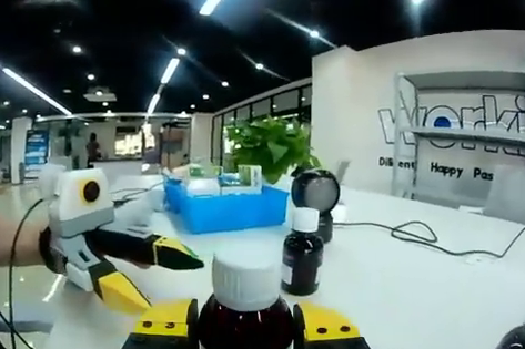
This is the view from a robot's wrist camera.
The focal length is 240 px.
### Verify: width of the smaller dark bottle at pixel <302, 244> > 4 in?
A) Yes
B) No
B)

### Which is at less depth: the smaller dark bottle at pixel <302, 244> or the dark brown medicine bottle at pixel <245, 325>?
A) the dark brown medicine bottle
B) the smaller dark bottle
A)

